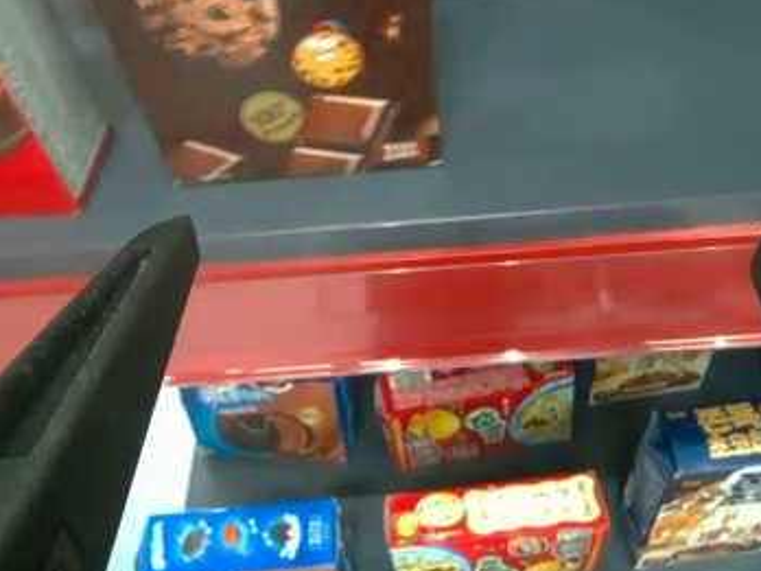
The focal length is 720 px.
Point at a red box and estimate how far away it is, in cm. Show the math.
Position in the image: (497, 532)
Endpoints: (389, 546), (609, 520)
Span in pixels = √((609 − 389)² + (546 − 520)²) = 222 px
True span ≈ 13.8 cm
Depth = focal length × true span / span in pixels = 720 × 13.8 / 222 = 44.8 cm
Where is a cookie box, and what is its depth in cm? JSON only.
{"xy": [235, 563], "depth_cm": 43.6}
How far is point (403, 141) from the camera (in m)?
0.216
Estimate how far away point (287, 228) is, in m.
0.208
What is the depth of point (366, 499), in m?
0.533
